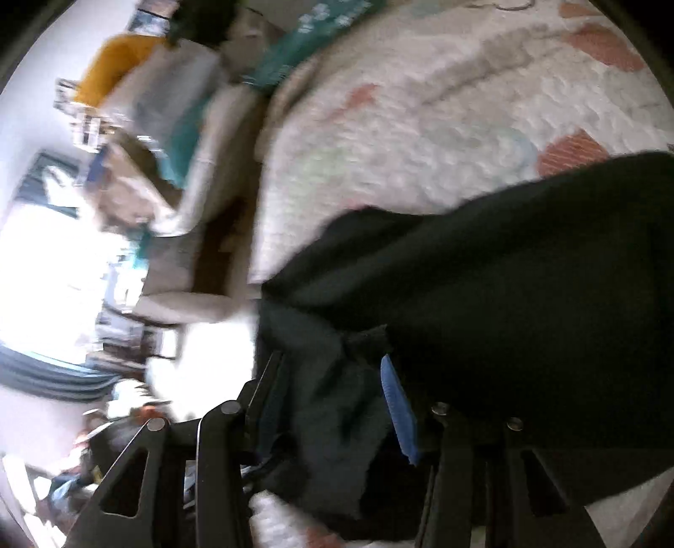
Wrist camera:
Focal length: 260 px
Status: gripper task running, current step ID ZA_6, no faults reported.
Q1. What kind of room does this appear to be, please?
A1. A bedroom

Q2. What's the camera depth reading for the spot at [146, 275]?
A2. approximately 919 mm

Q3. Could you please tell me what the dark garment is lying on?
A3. A patterned quilt

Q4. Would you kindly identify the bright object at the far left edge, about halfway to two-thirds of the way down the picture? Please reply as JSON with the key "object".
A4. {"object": "window"}

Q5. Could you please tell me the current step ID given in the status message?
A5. The current step ID is ZA_6.

